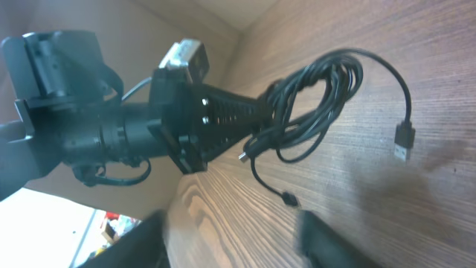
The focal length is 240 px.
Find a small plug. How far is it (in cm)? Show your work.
Pixel: (402, 146)
Edges: (401, 159), (406, 123)
Size in pixels = √((406 − 401)² + (159 − 123)²) = 36 px
Actual size ≈ 3.4 cm
Depth = focal length × actual size / size in pixels = 240 × 3.4 / 36 = 22.7 cm
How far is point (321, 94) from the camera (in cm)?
36.5
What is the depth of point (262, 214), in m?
0.376
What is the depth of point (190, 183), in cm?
74.3
